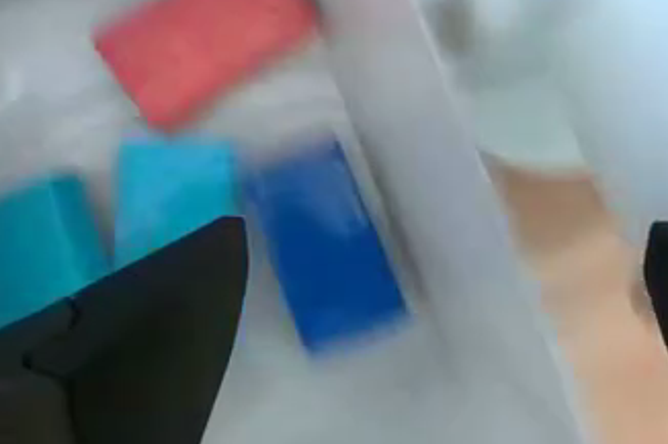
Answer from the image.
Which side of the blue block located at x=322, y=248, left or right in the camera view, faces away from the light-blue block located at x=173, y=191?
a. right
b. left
a. right
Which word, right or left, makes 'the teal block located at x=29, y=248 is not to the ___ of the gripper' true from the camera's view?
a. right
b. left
a. right
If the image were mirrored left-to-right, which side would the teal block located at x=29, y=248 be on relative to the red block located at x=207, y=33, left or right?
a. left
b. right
b. right
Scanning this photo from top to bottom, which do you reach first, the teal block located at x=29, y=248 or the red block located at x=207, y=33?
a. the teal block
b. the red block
b. the red block
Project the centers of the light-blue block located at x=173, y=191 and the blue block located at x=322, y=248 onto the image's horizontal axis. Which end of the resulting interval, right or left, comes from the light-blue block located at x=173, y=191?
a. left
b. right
a. left
